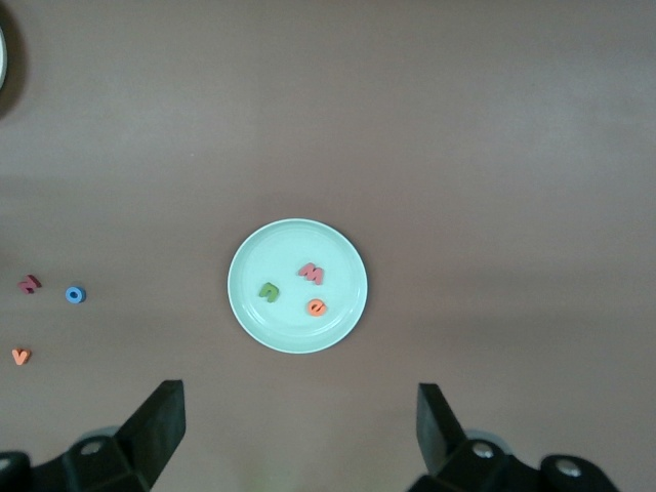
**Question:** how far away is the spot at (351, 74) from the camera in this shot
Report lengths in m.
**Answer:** 0.537

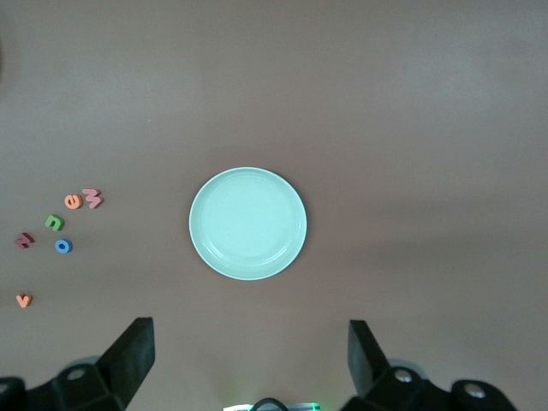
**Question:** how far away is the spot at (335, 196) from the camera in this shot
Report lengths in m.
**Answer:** 0.573

